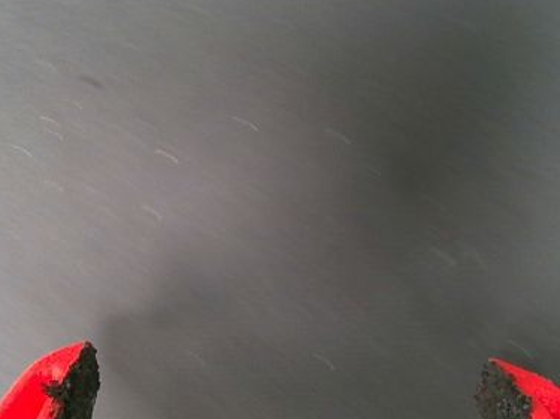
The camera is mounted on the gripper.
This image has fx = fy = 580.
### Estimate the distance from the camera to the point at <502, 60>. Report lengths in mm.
91

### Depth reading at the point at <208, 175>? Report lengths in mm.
96

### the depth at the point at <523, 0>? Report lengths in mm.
89

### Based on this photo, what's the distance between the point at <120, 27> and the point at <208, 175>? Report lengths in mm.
27

